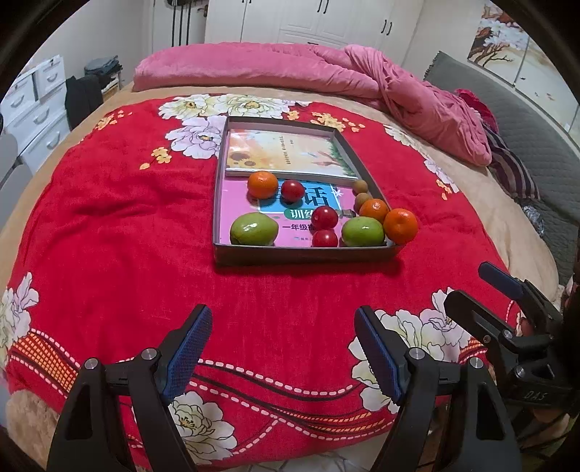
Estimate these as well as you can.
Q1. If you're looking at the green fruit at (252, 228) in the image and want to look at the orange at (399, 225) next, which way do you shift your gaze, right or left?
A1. right

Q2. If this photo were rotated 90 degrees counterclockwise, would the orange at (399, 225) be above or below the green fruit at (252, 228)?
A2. above

